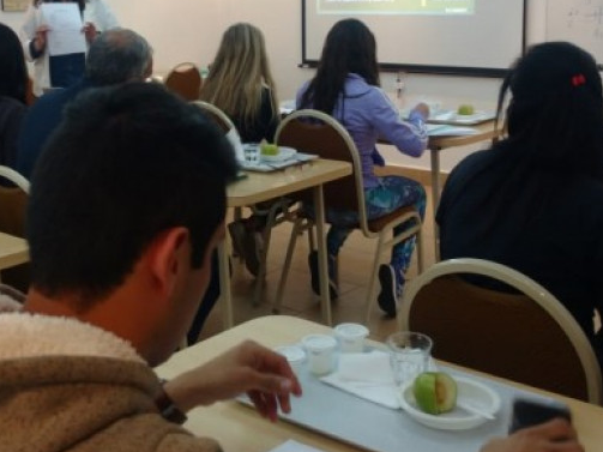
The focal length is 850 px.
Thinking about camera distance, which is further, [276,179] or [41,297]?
[276,179]

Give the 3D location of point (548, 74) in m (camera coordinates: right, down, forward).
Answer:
(0.50, -0.31, 1.77)

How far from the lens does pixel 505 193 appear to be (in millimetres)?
1816

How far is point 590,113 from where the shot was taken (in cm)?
178

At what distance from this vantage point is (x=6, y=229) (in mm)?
2642

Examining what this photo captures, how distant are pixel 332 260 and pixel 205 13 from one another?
4.02 m

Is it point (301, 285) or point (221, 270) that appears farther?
point (301, 285)

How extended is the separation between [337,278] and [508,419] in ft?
9.55

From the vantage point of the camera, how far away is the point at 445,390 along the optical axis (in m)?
1.37

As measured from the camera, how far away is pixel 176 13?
23.5ft

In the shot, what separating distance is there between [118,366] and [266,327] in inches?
39.9

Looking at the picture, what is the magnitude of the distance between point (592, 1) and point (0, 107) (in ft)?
13.5

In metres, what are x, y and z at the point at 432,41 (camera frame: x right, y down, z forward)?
(0.99, -1.40, 6.50)

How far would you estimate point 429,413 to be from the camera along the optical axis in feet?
4.44

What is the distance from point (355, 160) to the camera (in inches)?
140

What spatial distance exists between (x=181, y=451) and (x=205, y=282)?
0.25 metres

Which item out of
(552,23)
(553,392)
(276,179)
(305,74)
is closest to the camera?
(553,392)

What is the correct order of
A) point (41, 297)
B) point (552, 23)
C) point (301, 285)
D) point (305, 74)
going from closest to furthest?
point (41, 297)
point (301, 285)
point (552, 23)
point (305, 74)

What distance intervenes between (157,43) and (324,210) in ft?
12.5

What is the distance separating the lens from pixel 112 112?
82 centimetres

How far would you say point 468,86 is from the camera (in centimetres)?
643

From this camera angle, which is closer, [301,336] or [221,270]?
[301,336]

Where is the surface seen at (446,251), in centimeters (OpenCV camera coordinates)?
(32, 5, 195)
